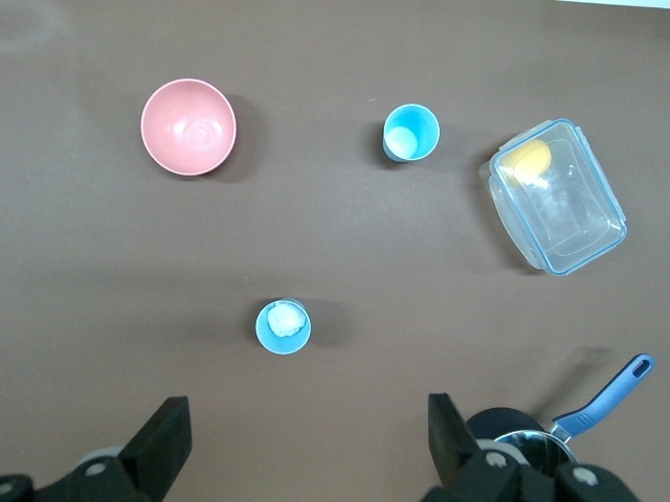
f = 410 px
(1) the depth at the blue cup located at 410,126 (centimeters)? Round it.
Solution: 62
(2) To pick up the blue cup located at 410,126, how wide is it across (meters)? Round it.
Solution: 0.08
